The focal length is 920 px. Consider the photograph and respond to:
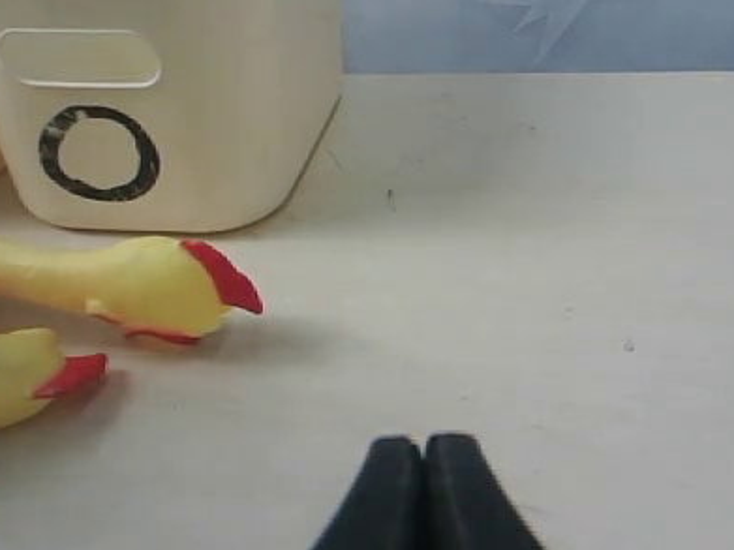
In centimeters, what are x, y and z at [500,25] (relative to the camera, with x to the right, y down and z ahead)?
(11.5, -21.6, 79.0)

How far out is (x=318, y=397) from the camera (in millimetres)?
399

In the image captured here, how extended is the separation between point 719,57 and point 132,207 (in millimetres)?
511

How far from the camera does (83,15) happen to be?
424mm

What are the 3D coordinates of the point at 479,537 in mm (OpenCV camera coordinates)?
(11, 25, 89)

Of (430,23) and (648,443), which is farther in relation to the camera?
(430,23)

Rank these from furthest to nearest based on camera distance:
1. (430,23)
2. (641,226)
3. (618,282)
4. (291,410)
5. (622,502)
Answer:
(430,23), (641,226), (618,282), (291,410), (622,502)

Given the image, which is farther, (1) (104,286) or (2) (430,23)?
(2) (430,23)

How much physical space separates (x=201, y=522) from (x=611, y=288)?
221mm

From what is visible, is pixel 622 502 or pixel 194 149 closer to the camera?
pixel 622 502

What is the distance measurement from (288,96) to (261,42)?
51mm

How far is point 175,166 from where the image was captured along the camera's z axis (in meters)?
0.48

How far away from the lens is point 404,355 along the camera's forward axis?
1.369 ft

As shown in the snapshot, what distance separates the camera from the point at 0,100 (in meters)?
0.48

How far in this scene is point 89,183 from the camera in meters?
0.50

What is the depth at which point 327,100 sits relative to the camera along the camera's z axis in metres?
0.61

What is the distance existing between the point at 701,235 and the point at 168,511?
29.9 cm

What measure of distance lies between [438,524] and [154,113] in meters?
0.40

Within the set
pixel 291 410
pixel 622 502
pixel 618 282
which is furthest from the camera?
pixel 618 282

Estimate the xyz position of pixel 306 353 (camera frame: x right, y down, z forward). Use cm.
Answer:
(-2.7, 3.6, 42.4)

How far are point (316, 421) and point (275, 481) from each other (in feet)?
0.11

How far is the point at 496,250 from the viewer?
48.1 centimetres

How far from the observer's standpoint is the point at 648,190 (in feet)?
1.70
